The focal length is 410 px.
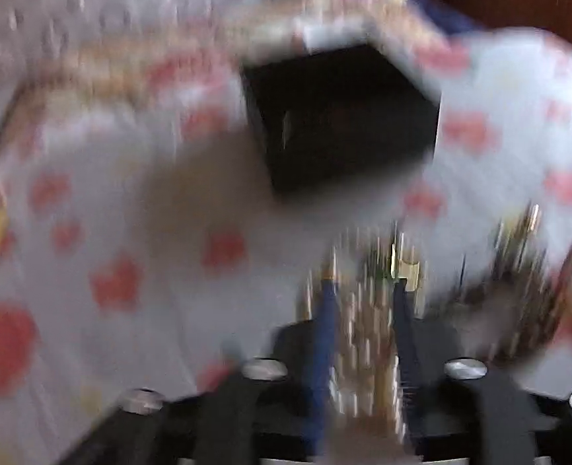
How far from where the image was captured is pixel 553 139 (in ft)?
0.98

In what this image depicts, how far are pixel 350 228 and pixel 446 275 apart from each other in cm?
7.1

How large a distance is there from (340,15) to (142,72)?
0.64 m

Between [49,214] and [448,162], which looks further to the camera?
[49,214]

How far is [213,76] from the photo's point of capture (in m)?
0.98

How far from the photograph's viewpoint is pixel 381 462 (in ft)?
0.57

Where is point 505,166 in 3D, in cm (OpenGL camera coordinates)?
(17.3, 5.0, -28.5)

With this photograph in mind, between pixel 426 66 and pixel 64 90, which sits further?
pixel 64 90

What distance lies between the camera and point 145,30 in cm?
179.9

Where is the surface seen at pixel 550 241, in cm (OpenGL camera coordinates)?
(17.8, -1.0, -23.4)

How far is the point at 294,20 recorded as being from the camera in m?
1.16

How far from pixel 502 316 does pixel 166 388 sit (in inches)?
7.77

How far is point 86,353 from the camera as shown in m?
0.23

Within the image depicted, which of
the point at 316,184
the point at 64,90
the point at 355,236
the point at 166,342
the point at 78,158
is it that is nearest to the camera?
the point at 166,342

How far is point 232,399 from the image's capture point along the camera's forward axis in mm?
70

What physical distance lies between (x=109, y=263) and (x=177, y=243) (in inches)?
2.17

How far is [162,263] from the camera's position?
0.896ft
